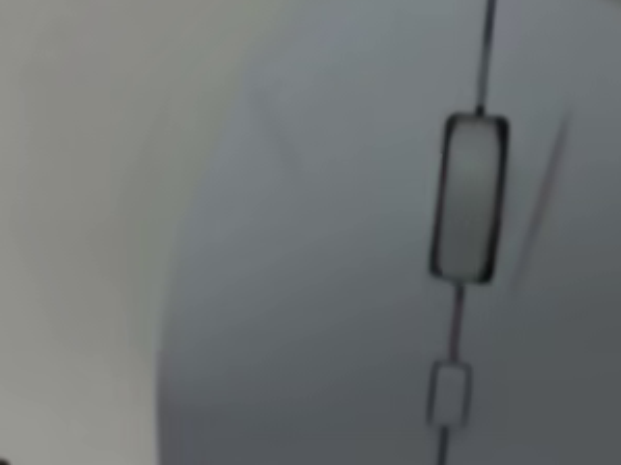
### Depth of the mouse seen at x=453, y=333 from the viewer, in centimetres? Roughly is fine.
Close to 13 centimetres.

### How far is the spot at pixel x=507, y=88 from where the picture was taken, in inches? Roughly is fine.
Around 5 inches.

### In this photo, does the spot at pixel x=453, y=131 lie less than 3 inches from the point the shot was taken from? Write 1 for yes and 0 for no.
0

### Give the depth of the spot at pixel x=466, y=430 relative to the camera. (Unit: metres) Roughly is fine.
0.13 metres from the camera.

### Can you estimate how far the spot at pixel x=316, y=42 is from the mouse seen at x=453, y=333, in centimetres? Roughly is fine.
Looks like 3 centimetres.

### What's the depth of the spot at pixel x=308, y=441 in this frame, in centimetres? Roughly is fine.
I'd estimate 13 centimetres.

